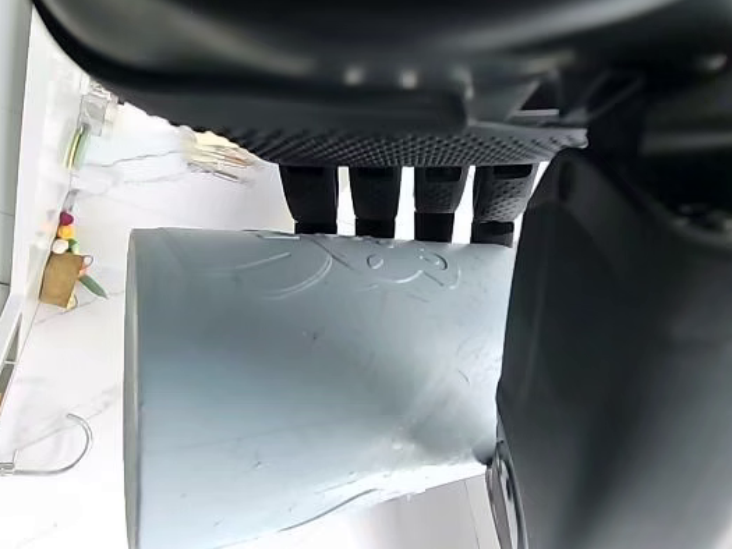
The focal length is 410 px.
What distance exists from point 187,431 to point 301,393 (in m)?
0.020

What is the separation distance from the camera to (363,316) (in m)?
0.089

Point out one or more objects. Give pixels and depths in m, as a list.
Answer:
- cup [301, 386]: 0.082 m

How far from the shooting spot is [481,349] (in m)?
0.096

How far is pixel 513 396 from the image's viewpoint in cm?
7.0

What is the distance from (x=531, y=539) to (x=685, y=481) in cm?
2.9

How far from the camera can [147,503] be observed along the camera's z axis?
73 millimetres

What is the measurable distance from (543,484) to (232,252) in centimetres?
7.2

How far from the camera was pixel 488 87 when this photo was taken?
0.052 metres

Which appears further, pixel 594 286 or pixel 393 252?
pixel 393 252

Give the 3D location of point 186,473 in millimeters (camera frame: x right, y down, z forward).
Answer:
(-31, 35, 74)

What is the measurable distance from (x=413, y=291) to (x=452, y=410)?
28mm

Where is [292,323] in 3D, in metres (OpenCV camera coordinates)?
(-0.015, 0.010, 0.084)

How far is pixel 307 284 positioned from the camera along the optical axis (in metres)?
0.088

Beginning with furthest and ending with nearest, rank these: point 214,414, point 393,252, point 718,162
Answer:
point 393,252, point 214,414, point 718,162

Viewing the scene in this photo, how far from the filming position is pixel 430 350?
9.2 centimetres

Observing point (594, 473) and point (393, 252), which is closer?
point (594, 473)

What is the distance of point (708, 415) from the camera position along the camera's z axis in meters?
0.046
